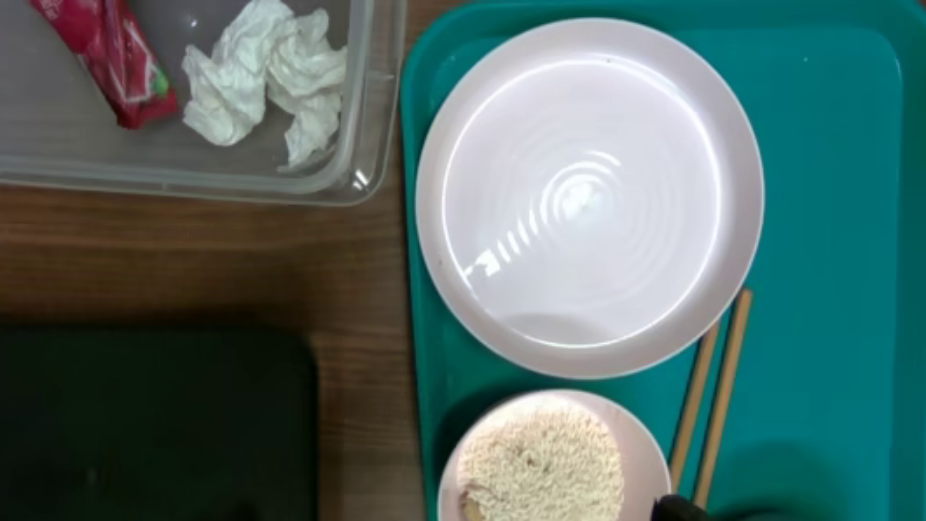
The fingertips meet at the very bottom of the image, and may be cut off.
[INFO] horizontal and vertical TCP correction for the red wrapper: 14.9 cm to the left and 4.9 cm up
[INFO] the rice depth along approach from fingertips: 17.8 cm
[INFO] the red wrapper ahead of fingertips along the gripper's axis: 21.9 cm
